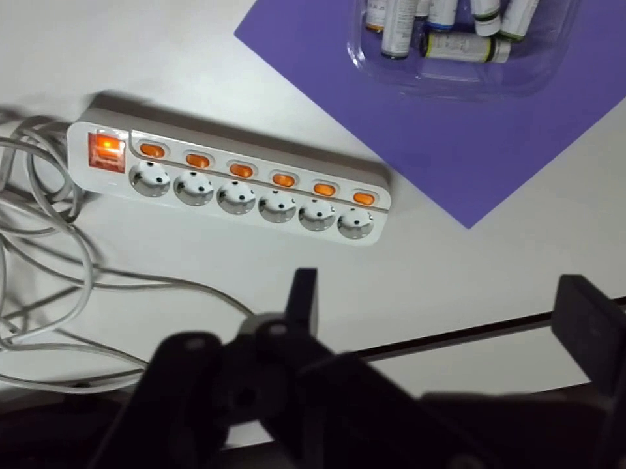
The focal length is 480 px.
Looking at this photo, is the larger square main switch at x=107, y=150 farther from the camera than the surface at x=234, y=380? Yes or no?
yes
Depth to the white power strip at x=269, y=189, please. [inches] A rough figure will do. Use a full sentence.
The distance between the lens and the white power strip at x=269, y=189 is 19 in.
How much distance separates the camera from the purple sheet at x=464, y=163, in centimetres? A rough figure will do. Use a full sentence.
Measured from the camera, the purple sheet at x=464, y=163 is 50 cm away.
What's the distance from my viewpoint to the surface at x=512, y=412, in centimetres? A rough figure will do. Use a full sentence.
The estimated depth of the surface at x=512, y=412 from the camera is 9 cm.
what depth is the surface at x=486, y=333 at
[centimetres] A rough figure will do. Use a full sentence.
The depth of the surface at x=486, y=333 is 65 cm.
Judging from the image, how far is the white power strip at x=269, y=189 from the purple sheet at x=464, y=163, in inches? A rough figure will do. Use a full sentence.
In the real scene, the white power strip at x=269, y=189 and the purple sheet at x=464, y=163 are separated by 8 in, point to point.
